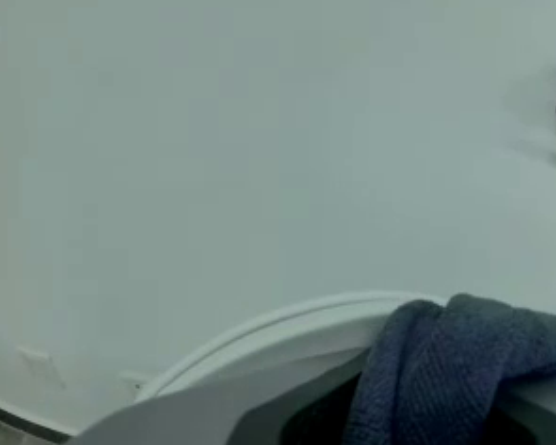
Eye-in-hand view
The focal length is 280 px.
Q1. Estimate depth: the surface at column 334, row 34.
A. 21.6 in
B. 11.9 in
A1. B. 11.9 in

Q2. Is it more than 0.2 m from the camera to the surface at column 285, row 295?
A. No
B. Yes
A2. B. Yes

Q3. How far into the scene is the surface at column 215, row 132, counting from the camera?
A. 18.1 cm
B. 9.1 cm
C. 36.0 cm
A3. C. 36.0 cm

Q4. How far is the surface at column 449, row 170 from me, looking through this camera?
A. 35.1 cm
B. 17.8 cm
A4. A. 35.1 cm

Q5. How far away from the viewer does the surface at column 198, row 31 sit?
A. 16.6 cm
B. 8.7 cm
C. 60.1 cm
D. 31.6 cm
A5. D. 31.6 cm

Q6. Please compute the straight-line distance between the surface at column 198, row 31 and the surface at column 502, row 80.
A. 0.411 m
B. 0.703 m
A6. A. 0.411 m

